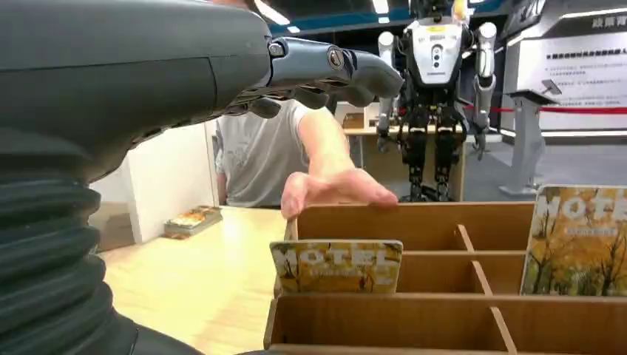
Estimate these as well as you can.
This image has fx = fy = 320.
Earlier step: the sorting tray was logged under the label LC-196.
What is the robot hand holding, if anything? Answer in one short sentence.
The robot hand doesn't appear to be holding anything.
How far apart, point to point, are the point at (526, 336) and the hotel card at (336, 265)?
96 mm.
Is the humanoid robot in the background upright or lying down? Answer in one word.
Upright
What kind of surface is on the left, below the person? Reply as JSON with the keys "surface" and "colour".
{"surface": "table", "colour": "light wood"}
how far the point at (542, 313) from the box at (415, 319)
57 mm.
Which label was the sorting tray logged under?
LC-196
